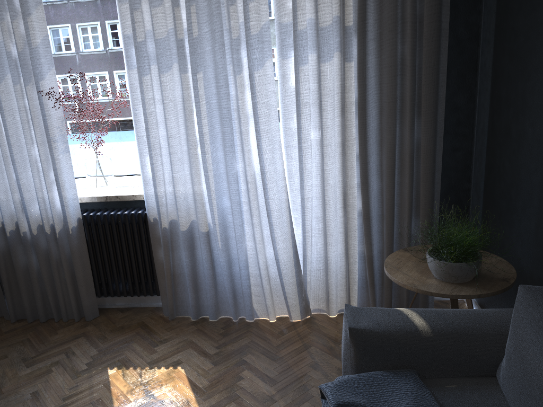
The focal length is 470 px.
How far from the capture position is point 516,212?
92.3 inches

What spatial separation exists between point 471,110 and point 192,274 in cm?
201

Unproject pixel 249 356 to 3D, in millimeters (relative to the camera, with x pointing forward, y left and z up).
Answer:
(2701, 126, -836)

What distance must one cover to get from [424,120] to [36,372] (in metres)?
2.63

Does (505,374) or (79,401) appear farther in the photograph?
(79,401)

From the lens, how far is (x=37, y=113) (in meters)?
2.81

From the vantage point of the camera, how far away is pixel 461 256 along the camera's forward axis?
2.03 meters

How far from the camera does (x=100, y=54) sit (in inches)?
122

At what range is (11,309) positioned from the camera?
322cm

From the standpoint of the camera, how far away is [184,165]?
113 inches

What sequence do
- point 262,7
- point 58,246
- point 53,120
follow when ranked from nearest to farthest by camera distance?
point 262,7 < point 53,120 < point 58,246

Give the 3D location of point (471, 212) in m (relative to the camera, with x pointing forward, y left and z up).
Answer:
(3.01, -1.28, -0.01)

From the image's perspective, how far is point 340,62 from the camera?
104 inches

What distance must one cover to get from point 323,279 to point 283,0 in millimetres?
1681

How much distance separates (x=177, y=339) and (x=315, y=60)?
1869mm

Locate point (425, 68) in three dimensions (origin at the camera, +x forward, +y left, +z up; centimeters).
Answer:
(258, -85, 78)

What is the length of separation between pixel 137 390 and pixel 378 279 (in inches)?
62.1

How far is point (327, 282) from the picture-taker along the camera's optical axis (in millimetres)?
3009

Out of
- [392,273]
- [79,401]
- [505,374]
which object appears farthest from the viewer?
[79,401]

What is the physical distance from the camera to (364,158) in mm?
2746

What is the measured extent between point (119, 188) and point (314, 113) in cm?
148

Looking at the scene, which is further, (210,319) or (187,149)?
(210,319)

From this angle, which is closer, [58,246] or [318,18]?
[318,18]
